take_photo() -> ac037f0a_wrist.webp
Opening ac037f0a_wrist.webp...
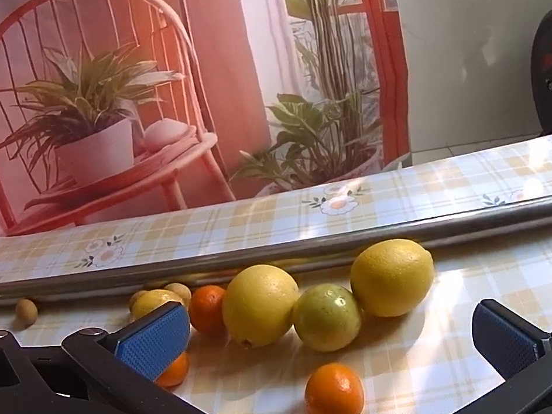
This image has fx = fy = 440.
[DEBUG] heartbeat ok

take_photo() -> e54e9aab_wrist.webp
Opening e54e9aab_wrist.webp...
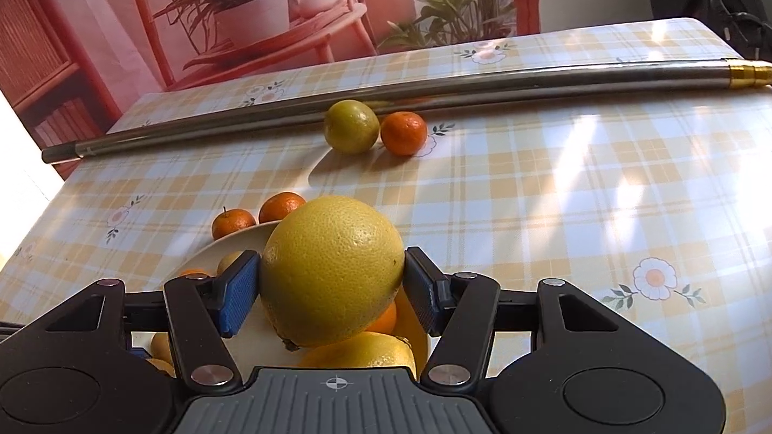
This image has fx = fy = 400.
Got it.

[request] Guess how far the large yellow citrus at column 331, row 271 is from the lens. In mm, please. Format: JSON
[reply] {"estimate_mm": 114}
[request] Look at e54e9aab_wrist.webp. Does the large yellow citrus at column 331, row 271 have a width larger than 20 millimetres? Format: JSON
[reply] {"estimate": true}
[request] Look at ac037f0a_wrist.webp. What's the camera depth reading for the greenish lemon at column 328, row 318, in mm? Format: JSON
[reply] {"estimate_mm": 277}
